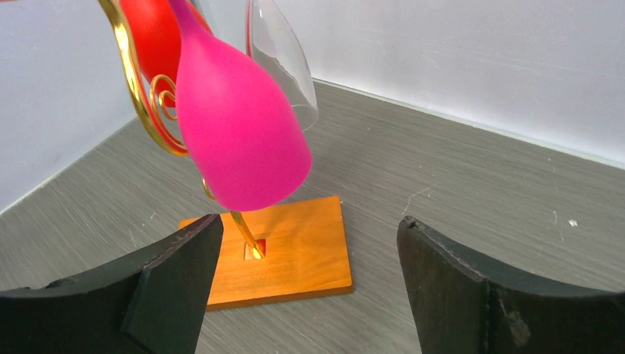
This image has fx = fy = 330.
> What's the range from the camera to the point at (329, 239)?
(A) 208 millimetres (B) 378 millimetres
(B)
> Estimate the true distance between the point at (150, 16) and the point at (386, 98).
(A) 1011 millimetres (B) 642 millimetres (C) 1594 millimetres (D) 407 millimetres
(D)
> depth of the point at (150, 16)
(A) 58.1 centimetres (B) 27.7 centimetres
(B)
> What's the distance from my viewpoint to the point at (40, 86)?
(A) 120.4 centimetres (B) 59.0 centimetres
(B)
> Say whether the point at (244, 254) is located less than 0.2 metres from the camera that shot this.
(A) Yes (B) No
(B)
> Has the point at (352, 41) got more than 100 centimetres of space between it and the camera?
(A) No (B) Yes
(A)
